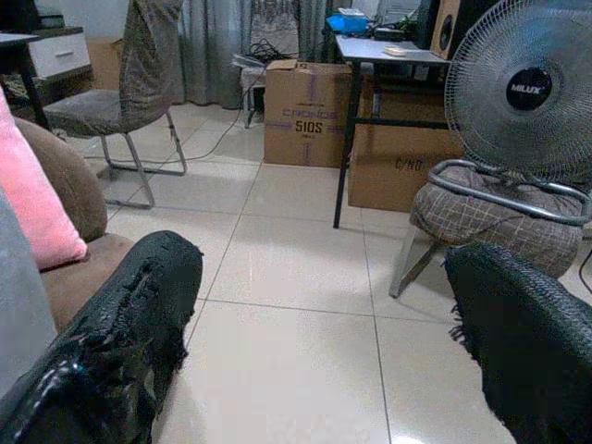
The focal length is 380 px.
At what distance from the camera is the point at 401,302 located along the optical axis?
1.245 m

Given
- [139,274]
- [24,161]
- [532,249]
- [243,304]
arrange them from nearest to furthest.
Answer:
[139,274] < [24,161] < [532,249] < [243,304]

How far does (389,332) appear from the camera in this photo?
1.135 m

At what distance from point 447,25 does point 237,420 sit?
135.4 centimetres

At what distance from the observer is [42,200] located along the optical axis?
0.729 meters

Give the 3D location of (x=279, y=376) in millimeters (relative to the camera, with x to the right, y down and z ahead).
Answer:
(-44, 413, 999)

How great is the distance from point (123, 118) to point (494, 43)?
1294mm

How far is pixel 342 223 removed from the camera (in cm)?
162.4

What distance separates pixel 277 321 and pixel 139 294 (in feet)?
3.706

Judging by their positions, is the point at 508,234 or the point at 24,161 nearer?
the point at 24,161

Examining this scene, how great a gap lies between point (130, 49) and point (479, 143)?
123.4 cm

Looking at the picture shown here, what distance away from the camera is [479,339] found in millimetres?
85

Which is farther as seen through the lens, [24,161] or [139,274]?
[24,161]

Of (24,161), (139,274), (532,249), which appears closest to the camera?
(139,274)

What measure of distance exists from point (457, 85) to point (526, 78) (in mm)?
196

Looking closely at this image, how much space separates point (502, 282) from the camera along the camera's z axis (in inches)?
3.07

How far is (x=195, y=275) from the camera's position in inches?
3.82

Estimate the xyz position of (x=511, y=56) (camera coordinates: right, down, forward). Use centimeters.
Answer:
(51.5, -39.0, 90.0)

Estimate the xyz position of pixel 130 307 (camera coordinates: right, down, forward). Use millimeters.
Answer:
(-29, 15, 66)

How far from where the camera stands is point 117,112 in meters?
1.546

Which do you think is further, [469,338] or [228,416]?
[228,416]

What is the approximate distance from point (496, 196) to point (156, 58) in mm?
1295

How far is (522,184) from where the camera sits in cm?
109.2
